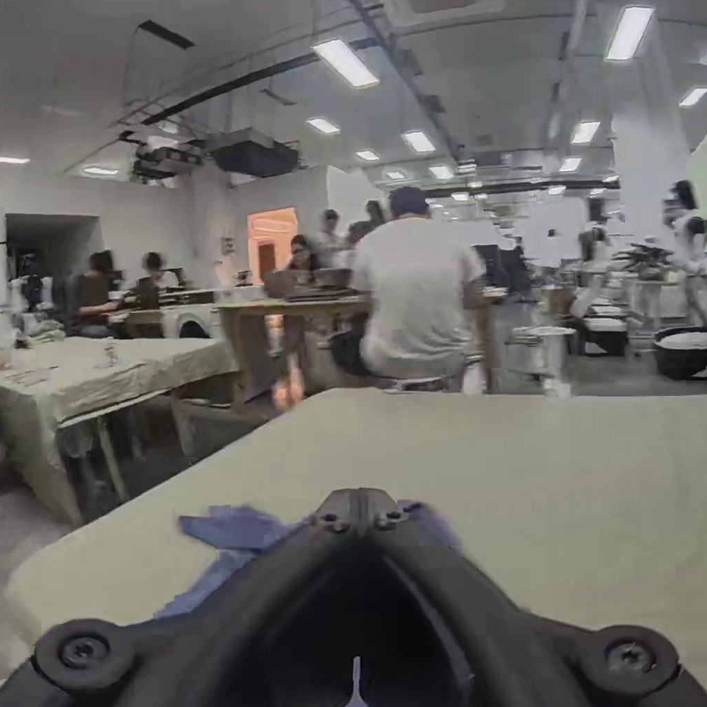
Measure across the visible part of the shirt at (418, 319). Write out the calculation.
True span ≈ 64.8 cm
Endpoints: (418, 218), (418, 377)
Span in pixels = 377 - 218 = 159 px
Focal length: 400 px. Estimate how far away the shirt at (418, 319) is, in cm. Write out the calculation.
Distance = focal length · true span / span in pixels = 400 · 64.8 / 159 = 163.0 cm
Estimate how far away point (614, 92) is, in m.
4.472
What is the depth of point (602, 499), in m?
0.556
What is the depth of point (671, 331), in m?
2.522
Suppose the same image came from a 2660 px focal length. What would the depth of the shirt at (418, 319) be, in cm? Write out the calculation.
Distance = focal length · true span / span in pixels = 2660 · 64.8 / 159 = 1084.1 cm
